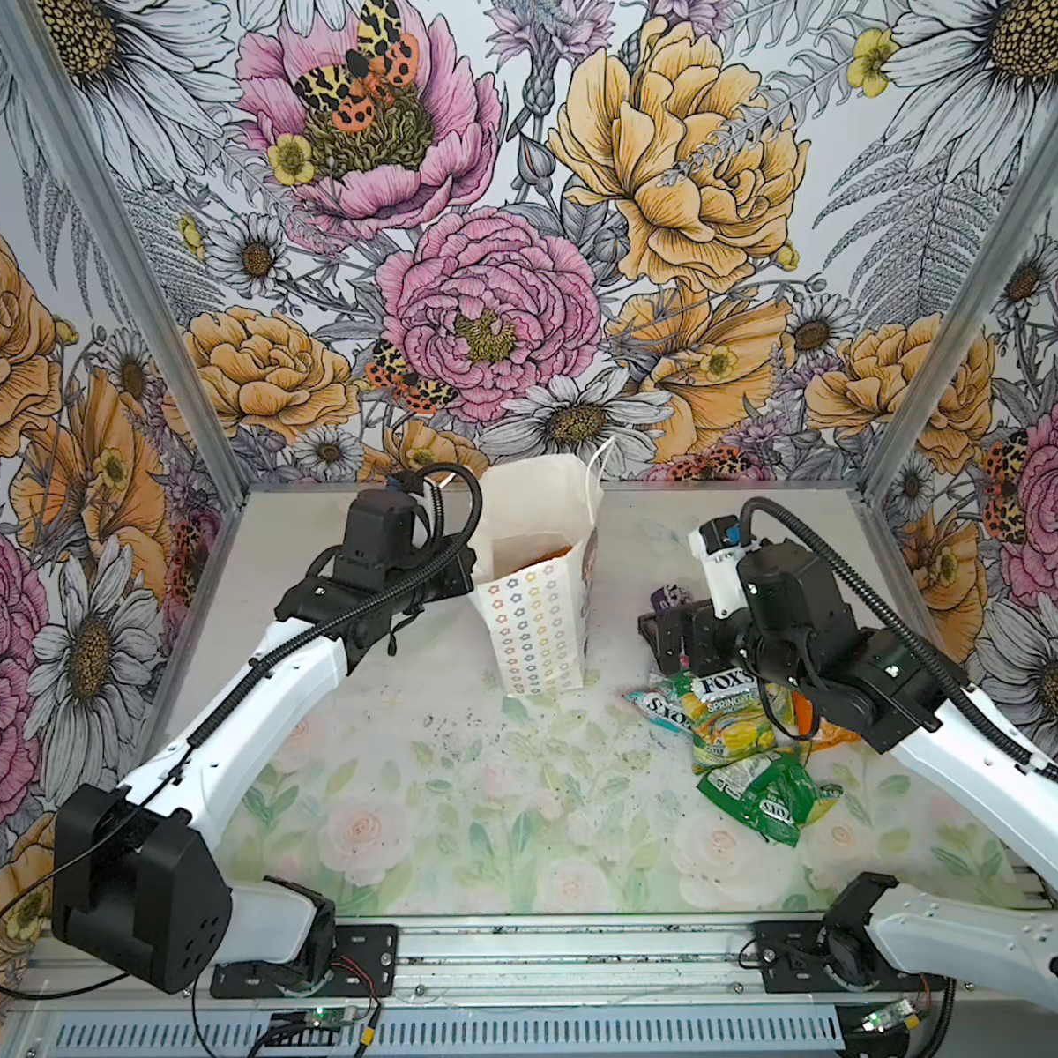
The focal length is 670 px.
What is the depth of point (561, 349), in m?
1.060
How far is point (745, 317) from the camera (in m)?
1.019
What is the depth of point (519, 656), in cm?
87.0
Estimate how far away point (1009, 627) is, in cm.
94.0
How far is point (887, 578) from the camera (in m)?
1.137
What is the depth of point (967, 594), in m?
1.027
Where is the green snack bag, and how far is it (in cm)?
(774, 794), 83.4 cm
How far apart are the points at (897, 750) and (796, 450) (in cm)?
83.8
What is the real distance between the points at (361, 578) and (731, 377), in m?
0.751
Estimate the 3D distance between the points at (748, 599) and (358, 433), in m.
0.838
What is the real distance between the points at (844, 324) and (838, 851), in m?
0.756
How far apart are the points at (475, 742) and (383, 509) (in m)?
0.448
